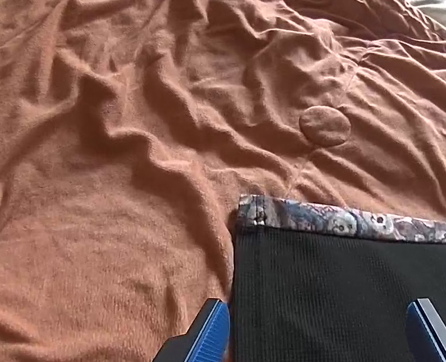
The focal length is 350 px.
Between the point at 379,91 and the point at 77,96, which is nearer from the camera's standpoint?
the point at 77,96

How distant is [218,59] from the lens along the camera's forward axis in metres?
0.377

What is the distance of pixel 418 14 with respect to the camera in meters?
0.527

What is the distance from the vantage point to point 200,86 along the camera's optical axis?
1.157ft

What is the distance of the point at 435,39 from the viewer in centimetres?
51.4

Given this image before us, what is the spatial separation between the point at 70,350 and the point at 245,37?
1.183 ft

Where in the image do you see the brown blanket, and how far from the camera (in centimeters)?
(115, 94), 29.9 centimeters

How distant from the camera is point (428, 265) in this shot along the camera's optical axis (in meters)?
0.238

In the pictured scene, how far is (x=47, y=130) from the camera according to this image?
266mm

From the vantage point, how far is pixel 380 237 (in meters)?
0.258

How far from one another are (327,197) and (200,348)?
22.3 cm

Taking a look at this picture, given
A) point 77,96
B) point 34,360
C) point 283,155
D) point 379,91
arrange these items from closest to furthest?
point 34,360, point 77,96, point 283,155, point 379,91

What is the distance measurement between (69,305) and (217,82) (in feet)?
0.855

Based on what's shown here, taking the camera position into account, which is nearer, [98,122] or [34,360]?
[34,360]

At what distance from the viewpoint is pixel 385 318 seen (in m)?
0.199

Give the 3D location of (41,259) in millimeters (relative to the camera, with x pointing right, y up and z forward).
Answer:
(-138, -52, 226)

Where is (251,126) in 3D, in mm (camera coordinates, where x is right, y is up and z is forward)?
(27, 54, 340)

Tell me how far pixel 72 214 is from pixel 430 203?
1.072ft
